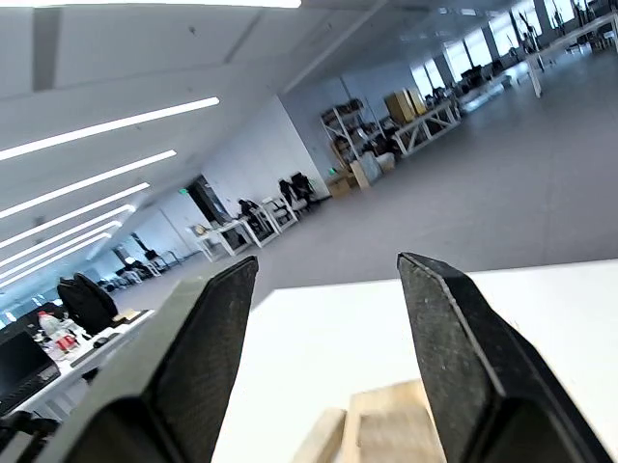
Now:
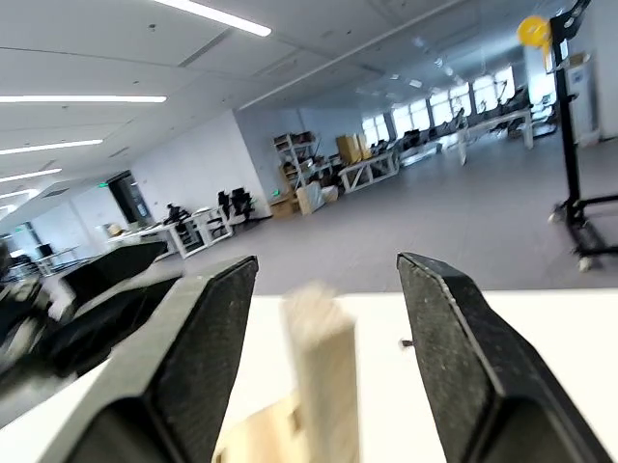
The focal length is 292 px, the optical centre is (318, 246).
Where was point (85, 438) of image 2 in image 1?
on the gripper
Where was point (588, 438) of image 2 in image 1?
on the gripper
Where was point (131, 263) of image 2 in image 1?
moved
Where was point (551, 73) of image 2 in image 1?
out of view
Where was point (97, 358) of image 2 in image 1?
hidden
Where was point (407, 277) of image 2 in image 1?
on the gripper
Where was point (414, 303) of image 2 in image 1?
on the gripper
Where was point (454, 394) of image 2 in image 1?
on the gripper
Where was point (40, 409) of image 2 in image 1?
hidden
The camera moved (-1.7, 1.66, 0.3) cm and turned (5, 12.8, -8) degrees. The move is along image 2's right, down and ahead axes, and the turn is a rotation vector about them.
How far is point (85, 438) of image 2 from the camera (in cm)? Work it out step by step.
Same point in image 1: it moves with the camera, so can't triangulate
Estimated depth ≈ 4.8 cm
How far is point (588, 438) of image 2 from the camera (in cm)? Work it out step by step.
Same point in image 1: it moves with the camera, so can't triangulate
Estimated depth ≈ 4.5 cm
